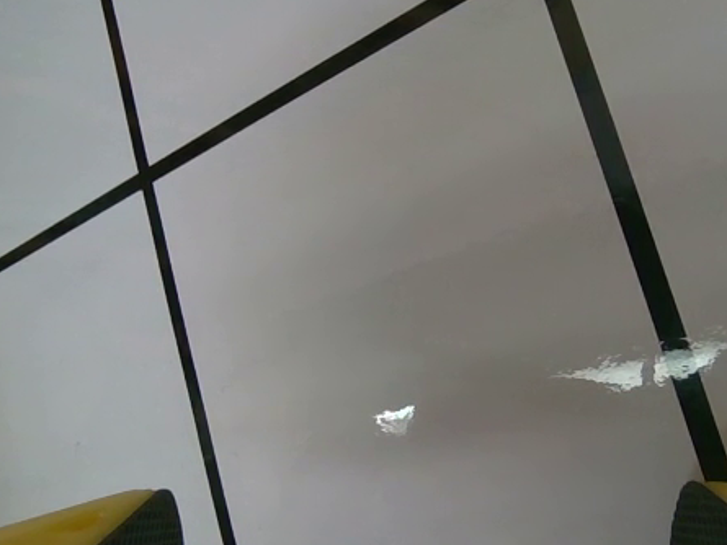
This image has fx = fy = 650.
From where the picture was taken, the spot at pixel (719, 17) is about 88 millimeters away.
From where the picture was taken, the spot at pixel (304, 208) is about 129 millimeters away.
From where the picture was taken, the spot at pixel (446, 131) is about 112 millimeters away.
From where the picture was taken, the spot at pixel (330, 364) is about 126 millimeters away.
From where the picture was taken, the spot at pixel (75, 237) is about 170 millimeters away.
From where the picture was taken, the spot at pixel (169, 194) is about 151 millimeters away.
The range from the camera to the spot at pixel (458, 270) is 111 millimeters.
